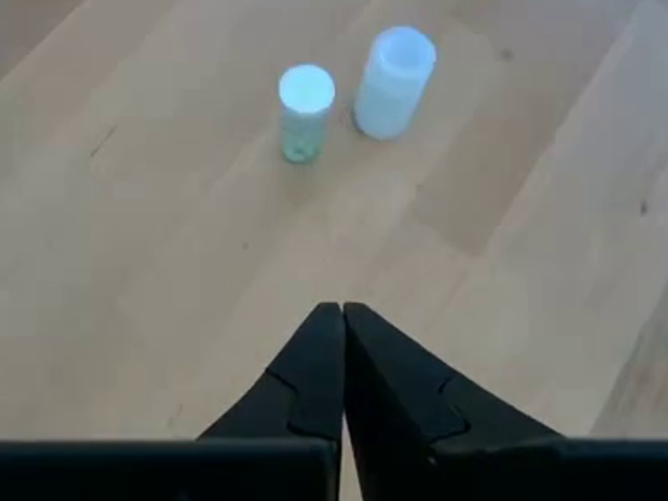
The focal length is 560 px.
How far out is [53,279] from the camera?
28.1 cm

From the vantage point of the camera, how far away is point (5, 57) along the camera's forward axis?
1.021 feet

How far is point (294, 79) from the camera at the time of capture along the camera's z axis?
0.261 metres

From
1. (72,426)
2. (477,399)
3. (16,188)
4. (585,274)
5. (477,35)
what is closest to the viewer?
(477,399)

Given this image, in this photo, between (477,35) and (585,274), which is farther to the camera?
(477,35)

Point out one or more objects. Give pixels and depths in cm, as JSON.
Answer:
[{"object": "white bottle", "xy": [393, 81], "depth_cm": 27.4}, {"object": "green-capped bottle", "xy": [303, 110], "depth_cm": 25.8}]

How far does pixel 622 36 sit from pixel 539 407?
0.806 ft

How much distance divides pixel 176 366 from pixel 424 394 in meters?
0.230

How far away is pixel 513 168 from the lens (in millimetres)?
333

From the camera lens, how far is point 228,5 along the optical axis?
0.340 m

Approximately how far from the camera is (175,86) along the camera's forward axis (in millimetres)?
320

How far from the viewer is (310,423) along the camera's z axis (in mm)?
62

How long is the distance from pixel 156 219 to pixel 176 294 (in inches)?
1.73

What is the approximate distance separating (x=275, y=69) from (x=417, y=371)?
28.8cm

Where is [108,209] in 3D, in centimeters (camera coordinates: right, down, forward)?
(-12.5, -2.3, 29.5)

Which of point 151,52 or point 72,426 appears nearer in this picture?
point 72,426

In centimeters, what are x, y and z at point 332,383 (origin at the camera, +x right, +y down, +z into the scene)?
(0.0, 1.7, 7.3)

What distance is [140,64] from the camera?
1.053 ft
